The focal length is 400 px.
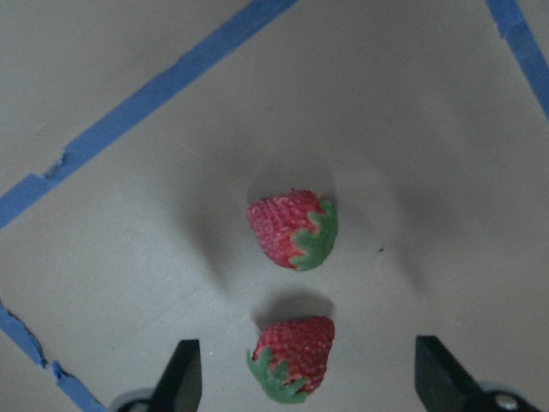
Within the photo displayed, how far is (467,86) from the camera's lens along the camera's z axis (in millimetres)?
162

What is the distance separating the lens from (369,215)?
0.17 meters

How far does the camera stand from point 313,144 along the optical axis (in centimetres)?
16.5

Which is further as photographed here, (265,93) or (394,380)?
(394,380)

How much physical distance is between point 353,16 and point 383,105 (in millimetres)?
36

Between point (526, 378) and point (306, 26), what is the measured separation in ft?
0.64

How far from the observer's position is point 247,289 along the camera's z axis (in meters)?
0.18

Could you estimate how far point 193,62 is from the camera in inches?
6.09

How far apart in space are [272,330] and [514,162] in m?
0.12

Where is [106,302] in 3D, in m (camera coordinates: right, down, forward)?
(-0.075, 0.042, 0.176)

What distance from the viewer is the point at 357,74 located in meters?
0.16

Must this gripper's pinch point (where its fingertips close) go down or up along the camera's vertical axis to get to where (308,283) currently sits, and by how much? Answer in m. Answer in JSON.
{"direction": "up", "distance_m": 0.024}

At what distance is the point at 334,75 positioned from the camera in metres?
0.16

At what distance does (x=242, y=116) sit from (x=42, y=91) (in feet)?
0.26

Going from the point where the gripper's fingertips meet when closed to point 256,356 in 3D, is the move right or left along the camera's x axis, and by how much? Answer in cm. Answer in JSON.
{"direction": "left", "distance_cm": 2.0}

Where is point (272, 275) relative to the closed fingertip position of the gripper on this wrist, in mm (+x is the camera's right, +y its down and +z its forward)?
(-14, -28, 17)

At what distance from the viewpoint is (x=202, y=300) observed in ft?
0.58

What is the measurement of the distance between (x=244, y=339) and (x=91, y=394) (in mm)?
77

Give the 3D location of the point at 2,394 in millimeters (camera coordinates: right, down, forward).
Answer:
(-127, 87, 183)

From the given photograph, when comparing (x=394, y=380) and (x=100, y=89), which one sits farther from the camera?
(x=394, y=380)

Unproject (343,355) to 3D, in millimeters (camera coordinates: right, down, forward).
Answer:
(32, 70, 188)

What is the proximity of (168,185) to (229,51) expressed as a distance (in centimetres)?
5.9

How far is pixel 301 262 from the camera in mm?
145

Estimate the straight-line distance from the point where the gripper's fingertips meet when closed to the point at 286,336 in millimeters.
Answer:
9
